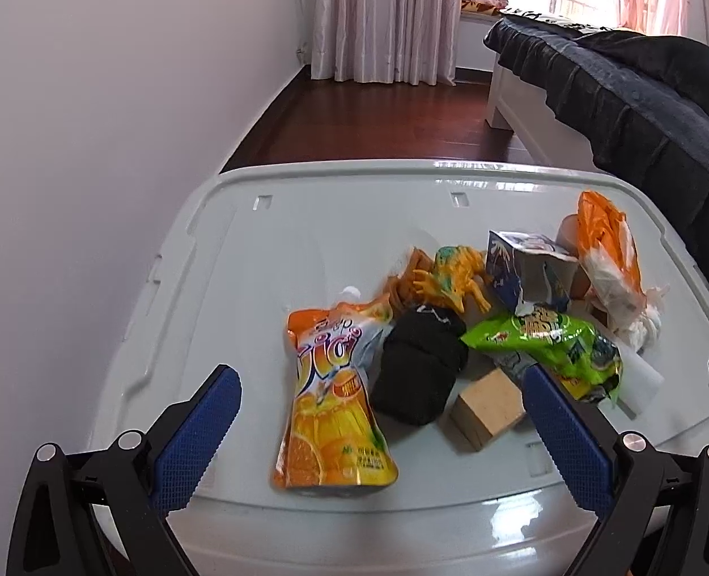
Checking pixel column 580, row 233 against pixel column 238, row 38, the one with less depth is pixel column 580, row 233.
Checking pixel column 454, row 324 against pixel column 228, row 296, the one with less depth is pixel column 454, row 324.
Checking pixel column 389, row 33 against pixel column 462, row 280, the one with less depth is pixel column 462, row 280.
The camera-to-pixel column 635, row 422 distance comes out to 19.3 cm.
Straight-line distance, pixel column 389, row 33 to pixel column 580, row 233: 177.6 cm.
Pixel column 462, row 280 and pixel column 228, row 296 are 19.7 cm apart.
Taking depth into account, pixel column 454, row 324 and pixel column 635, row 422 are 17.6 cm apart.
